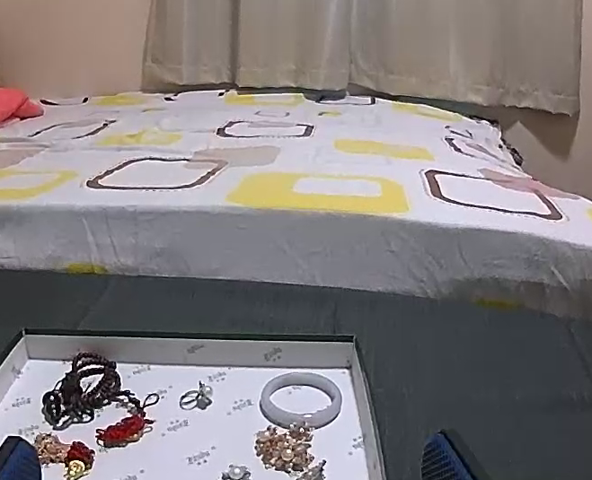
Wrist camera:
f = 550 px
Operator: Could you check which is nearer to the camera, the spot at pixel (543,10) or the spot at pixel (255,153)?
Robot: The spot at pixel (255,153)
Operator: If you stretched a string from the spot at pixel (234,180) straight to the spot at pixel (255,153), how long would it be?
Robot: About 207mm
Operator: What depth does the camera see the spot at pixel (234,180) at?
Robot: About 870mm
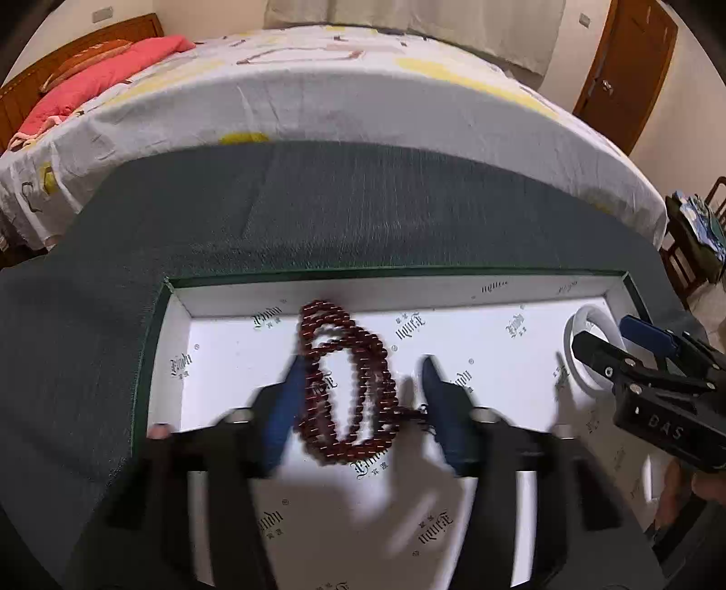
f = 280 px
Operator: Could you check which is nearer to the camera, the spot at pixel (314,482) or the spot at pixel (199,159)?
Robot: The spot at pixel (314,482)
Operator: If you stretched a string from the spot at pixel (277,274) straight to the spot at pixel (314,482), how long would it be?
Robot: About 97mm
Operator: What depth does the camera see the spot at pixel (222,86) at?
Robot: About 255mm
